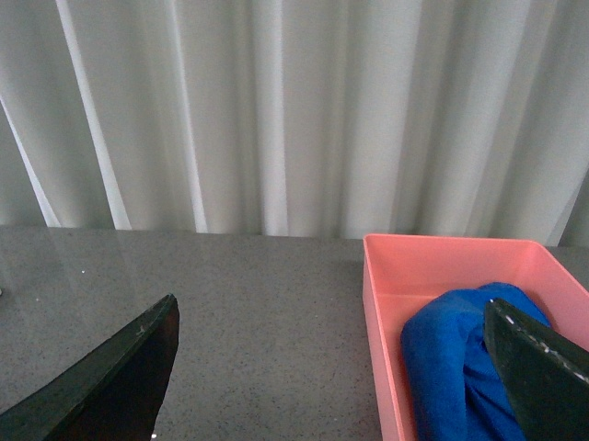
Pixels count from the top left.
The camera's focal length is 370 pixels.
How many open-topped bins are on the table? Just one
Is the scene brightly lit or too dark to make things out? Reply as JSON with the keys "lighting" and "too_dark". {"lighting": "bright", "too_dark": false}
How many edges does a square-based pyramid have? Eight edges
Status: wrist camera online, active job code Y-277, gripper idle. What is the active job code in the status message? The active job code is Y-277.
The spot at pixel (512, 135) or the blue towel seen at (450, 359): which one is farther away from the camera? The farther one is the spot at pixel (512, 135).
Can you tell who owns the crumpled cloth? No, the photo can't show that
